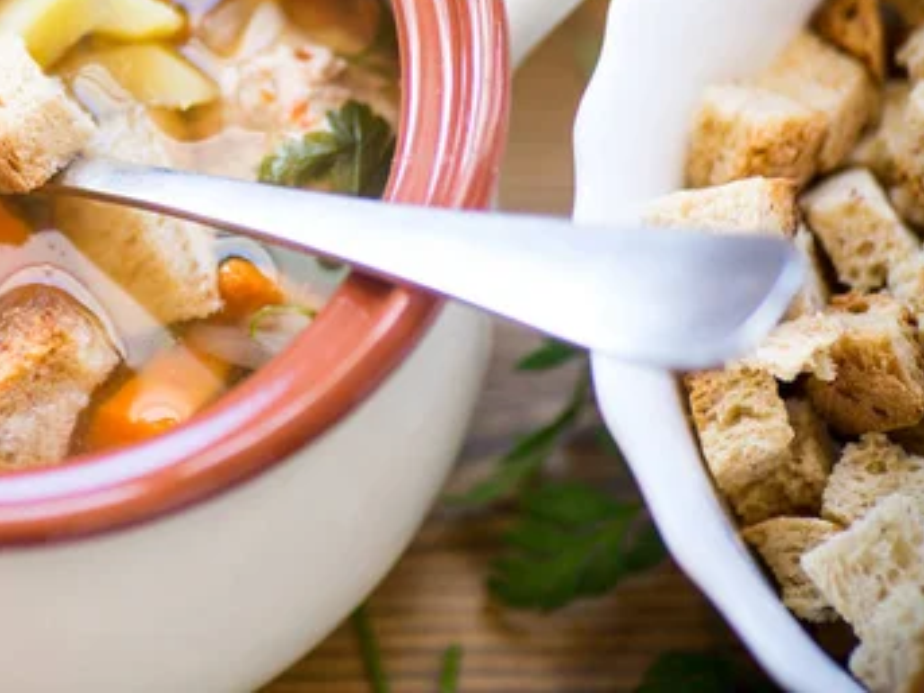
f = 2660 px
### How long is the carrot piece seen at [157, 397] in actual size, in cm?
approx. 2.1 cm

### how far between the carrot piece seen at [157, 397] and the metal spoon seen at [502, 262]
(in cm)
approx. 5.9 cm

### Checking: how far is the metal spoon seen at [502, 262] from my camera right now, in cm?
approx. 33.1 cm

